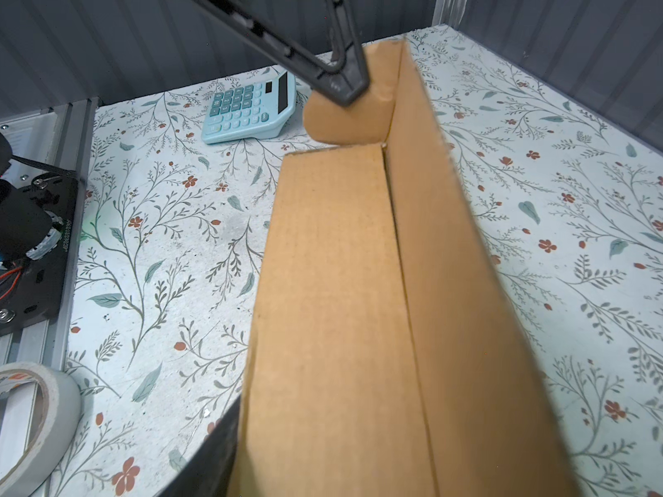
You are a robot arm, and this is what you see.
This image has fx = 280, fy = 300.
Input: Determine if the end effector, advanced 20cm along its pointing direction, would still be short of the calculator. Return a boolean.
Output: True
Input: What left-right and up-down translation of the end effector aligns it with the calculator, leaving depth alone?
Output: Left by 13.5cm, up by 6.8cm
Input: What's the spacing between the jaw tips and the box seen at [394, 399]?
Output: 3.5cm
